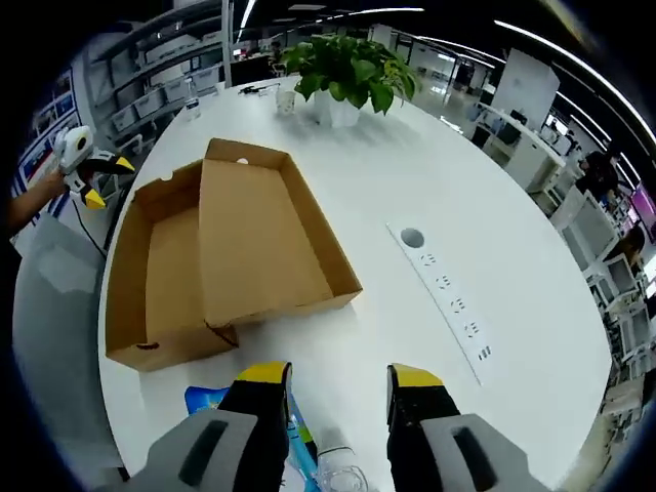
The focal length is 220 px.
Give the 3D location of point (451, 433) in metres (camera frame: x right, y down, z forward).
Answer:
(0.037, 0.055, 0.047)

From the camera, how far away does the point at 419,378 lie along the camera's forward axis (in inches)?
3.38

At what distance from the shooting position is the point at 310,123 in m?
0.56

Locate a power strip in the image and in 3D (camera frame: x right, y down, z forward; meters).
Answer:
(446, 296), at (0.157, 0.048, 0.285)

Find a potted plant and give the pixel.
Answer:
(347, 73)

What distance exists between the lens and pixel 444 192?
420 millimetres

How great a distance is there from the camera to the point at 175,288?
0.25 meters

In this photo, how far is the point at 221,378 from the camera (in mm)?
203

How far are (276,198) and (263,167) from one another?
0.300 feet

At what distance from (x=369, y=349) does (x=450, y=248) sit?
0.22 m

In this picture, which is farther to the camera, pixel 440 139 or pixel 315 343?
pixel 440 139

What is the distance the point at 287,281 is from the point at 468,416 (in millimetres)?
216

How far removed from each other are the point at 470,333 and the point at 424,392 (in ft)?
0.79

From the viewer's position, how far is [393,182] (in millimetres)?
413

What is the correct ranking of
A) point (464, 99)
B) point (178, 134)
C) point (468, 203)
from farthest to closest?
point (464, 99) → point (178, 134) → point (468, 203)

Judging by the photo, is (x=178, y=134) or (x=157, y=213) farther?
(x=178, y=134)

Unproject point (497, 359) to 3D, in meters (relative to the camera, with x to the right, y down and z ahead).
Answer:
(0.237, 0.142, 0.234)

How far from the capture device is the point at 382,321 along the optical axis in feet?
0.85

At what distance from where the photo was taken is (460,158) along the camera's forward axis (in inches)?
21.15
